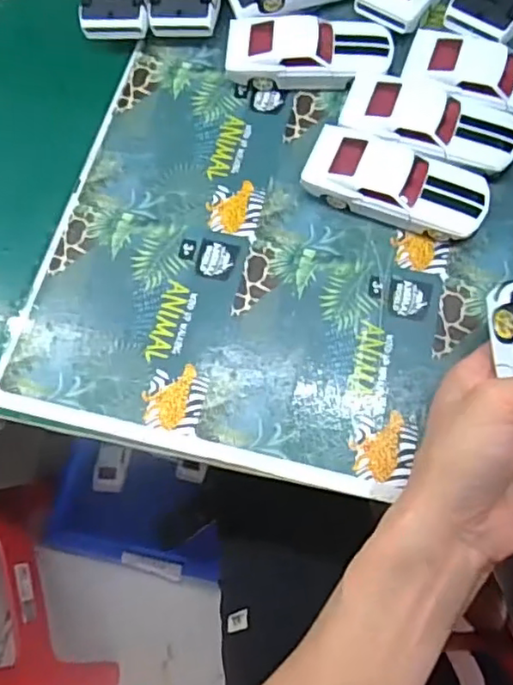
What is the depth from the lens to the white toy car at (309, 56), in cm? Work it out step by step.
Edge pixels: (225, 52), (394, 52)
Physical size across the view ≈ 13.4 cm
Size in pixels = 394 - 225 = 169 px
Focal length ≈ 600 px
Distance from the camera = focal length × physical size / size in pixels = 600 × 13.4 / 169 = 47.6 cm
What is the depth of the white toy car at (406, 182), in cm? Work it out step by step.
Edge pixels: (309, 155), (487, 214)
Physical size across the view ≈ 13.3 cm
Size in pixels = √((487 - 309)² + (214 - 155)²) = 188 px
Distance from the camera = focal length × physical size / size in pixels = 600 × 13.3 / 188 = 42.4 cm
